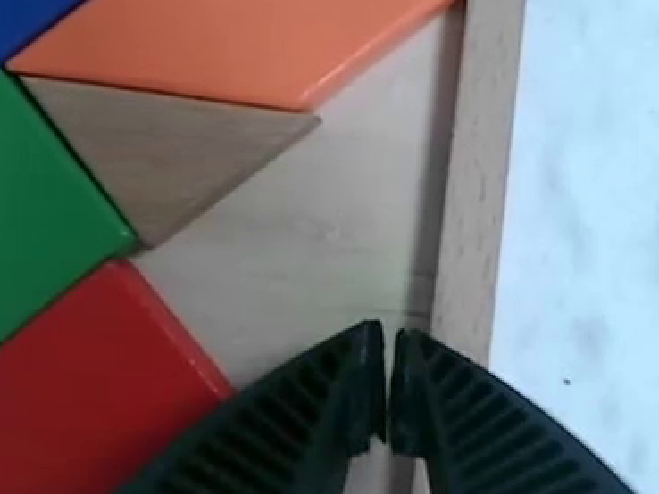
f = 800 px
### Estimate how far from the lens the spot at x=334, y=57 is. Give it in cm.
13.8cm

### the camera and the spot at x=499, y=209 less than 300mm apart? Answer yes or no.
Yes

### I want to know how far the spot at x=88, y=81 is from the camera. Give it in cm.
14.2cm

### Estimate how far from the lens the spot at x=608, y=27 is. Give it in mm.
140mm

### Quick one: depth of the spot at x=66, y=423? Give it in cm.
14.1cm

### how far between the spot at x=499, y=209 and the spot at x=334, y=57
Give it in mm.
38mm

